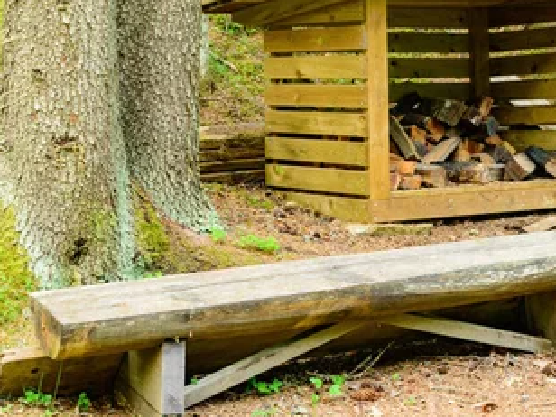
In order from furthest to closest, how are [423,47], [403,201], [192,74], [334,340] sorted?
[423,47]
[403,201]
[192,74]
[334,340]

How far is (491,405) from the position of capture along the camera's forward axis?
4149 mm

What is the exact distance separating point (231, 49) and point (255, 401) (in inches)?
244

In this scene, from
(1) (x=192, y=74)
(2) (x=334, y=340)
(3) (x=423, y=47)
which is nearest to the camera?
(2) (x=334, y=340)

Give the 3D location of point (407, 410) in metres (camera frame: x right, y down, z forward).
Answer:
(0.54, 0.85, 4.09)

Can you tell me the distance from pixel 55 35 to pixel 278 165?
3.41m

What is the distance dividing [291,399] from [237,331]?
52cm

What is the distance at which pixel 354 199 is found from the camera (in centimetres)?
714

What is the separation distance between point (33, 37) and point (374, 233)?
10.0 feet

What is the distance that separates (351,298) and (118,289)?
96cm

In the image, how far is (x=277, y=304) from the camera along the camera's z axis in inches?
153

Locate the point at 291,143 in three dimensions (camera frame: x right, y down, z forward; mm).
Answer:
(108, -518, 7711)

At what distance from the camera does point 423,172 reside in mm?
7524

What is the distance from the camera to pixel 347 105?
7100 millimetres

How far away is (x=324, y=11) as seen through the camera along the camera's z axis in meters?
7.37

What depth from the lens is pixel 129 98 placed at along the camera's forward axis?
5.52 m

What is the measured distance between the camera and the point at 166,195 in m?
5.59

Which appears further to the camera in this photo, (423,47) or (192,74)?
(423,47)

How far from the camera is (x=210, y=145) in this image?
773cm

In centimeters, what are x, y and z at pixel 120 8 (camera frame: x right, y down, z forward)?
(-89, -113, 547)

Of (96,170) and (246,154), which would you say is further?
(246,154)

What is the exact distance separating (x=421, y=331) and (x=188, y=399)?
1.24 metres

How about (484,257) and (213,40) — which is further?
(213,40)
